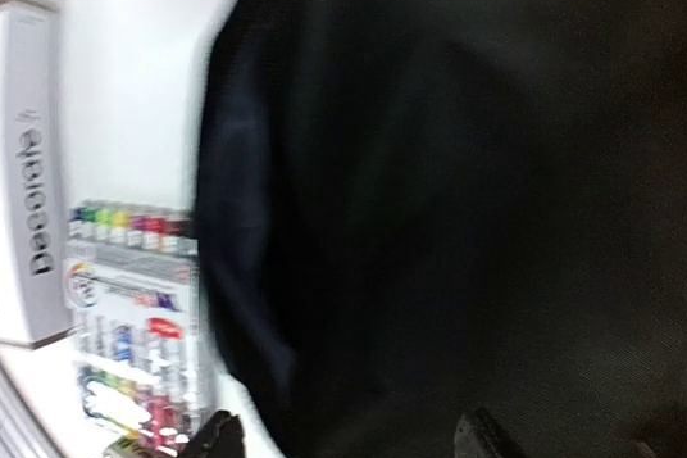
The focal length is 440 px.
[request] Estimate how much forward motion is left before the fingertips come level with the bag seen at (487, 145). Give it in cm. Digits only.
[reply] 9.3
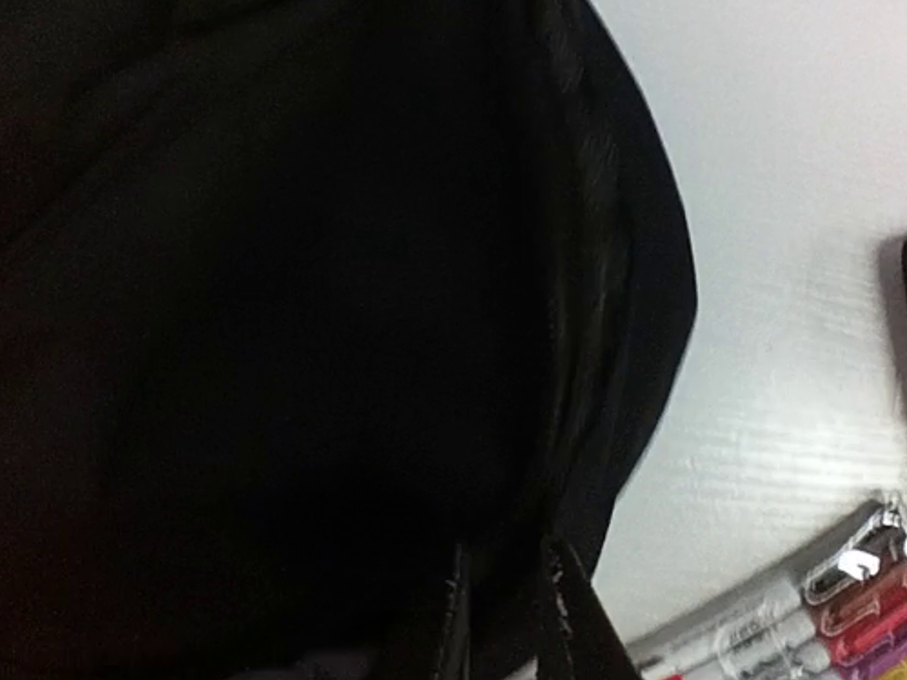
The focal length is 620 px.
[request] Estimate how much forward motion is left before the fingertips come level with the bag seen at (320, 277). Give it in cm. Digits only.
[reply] 10.1
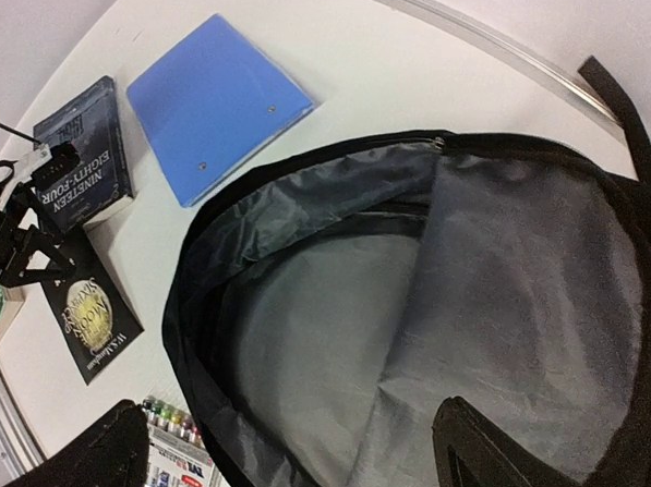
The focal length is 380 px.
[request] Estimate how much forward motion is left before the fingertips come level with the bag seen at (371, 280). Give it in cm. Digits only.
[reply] 17.8
